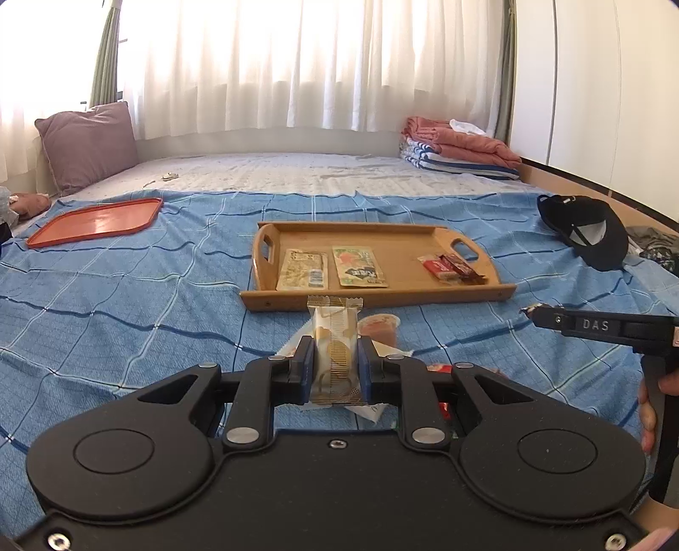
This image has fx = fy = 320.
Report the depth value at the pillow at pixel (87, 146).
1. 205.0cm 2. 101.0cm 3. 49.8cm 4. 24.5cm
2. 101.0cm
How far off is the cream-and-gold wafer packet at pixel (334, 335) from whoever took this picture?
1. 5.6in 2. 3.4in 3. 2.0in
1. 5.6in
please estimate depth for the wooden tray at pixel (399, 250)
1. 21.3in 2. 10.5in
1. 21.3in
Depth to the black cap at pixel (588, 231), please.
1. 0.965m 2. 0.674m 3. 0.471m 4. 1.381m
2. 0.674m
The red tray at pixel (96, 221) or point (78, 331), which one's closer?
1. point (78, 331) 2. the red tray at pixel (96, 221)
1. point (78, 331)
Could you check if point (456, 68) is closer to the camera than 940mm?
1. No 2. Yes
1. No
